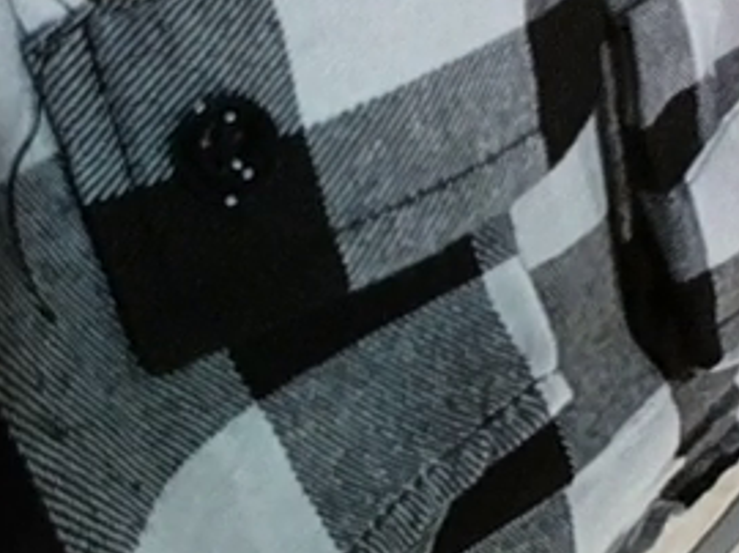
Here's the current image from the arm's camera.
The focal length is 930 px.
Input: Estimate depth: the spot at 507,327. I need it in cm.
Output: About 13.5 cm
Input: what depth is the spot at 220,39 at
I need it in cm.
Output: About 10.1 cm
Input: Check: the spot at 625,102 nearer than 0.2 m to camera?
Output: Yep
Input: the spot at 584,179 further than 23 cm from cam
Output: Nope
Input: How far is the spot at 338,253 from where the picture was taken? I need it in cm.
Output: About 11.4 cm
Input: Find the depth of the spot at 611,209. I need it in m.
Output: About 0.173 m
